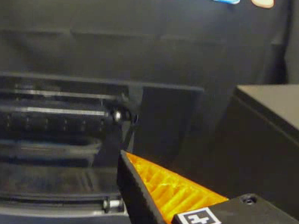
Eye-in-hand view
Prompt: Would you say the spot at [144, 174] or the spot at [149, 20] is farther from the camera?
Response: The spot at [149, 20].

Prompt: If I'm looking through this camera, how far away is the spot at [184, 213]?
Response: 89 mm.

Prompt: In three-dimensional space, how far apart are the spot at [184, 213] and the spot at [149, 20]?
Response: 742 mm.

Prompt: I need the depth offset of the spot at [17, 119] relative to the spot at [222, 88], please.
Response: -781 mm.

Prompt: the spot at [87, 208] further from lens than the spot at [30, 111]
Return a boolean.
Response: True

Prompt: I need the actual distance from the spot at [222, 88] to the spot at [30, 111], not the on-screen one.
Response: 894 mm.

